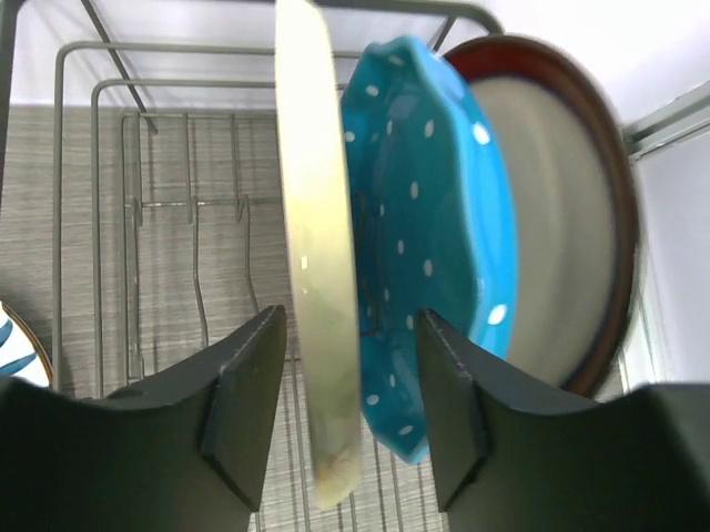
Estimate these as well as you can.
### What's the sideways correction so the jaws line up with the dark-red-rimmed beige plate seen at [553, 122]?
right by 3.3 inches

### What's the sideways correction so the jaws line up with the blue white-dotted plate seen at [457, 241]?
right by 1.4 inches

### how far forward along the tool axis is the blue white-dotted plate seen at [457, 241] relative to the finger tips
0.6 inches

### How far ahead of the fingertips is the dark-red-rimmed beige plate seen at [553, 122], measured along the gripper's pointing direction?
3.0 inches

